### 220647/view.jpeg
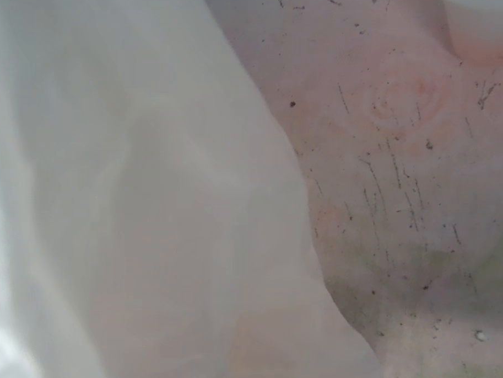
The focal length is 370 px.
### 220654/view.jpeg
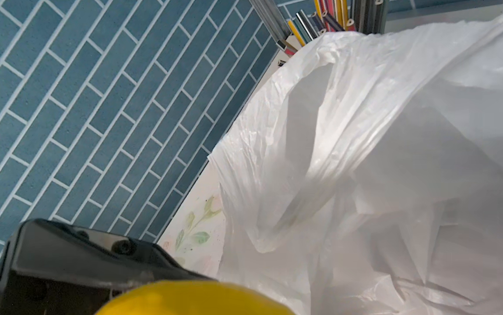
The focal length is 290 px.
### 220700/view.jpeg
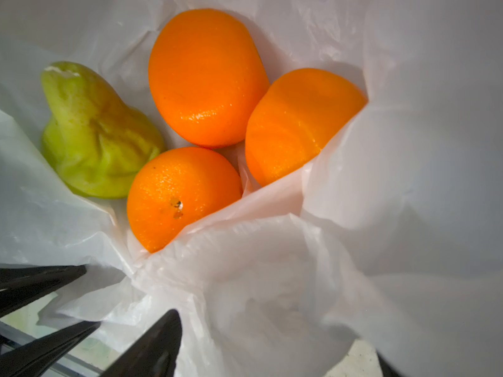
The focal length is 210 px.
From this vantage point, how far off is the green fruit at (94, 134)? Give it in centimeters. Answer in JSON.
{"result_cm": 13.5}
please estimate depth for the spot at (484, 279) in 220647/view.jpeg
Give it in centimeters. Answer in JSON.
{"result_cm": 18.6}
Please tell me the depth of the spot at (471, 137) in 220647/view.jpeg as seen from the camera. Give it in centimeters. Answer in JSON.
{"result_cm": 20.2}
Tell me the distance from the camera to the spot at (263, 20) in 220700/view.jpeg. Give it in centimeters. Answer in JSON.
{"result_cm": 15.4}
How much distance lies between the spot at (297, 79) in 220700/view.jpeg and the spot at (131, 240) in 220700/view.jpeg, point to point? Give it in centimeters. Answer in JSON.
{"result_cm": 15.0}
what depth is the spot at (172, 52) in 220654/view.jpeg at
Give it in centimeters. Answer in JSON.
{"result_cm": 67.4}
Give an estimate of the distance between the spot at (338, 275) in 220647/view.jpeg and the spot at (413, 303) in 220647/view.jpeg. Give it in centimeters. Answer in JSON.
{"result_cm": 3.6}
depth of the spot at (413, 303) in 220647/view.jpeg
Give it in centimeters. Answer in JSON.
{"result_cm": 19.0}
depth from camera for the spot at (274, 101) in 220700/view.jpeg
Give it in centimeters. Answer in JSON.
{"result_cm": 11.2}
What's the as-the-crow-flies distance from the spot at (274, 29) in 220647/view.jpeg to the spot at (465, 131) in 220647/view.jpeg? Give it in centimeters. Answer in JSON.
{"result_cm": 11.9}
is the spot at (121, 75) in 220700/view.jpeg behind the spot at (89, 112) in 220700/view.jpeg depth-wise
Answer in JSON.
{"result": true}
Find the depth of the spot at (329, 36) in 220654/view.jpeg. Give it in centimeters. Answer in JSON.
{"result_cm": 22.1}
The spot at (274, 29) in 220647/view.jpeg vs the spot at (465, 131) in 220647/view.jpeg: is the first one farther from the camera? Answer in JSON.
{"result": true}
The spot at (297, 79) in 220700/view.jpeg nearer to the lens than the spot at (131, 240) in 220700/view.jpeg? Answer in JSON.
{"result": true}
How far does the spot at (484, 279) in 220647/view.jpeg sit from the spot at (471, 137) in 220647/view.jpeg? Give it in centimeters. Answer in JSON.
{"result_cm": 6.5}
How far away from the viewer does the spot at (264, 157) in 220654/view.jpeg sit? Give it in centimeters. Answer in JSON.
{"result_cm": 21.4}
